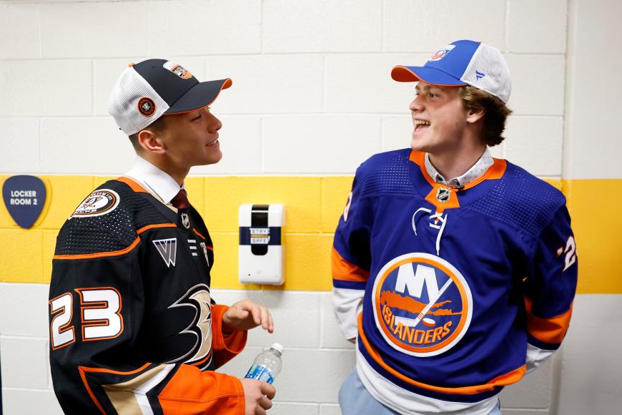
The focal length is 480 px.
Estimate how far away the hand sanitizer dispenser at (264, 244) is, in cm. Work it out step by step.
Opposite edges: (261, 204), (261, 285)
True size ≈ 29.4 cm
Size in pixels = 285 - 204 = 81 px
Distance = focal length * true size / size in pixels = 480 * 29.4 / 81 = 174.2 cm
